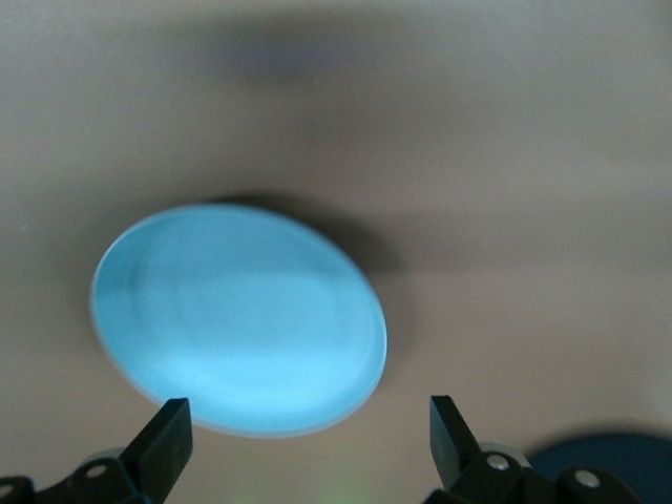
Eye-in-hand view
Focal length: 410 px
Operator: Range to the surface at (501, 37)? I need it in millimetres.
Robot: Depth: 195 millimetres.
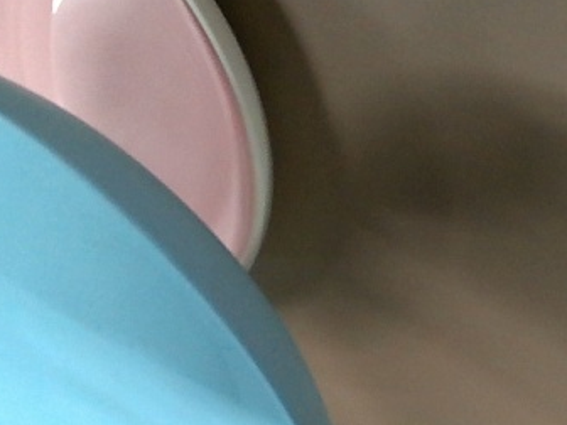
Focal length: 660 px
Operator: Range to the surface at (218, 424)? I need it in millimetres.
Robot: Depth: 181 millimetres.
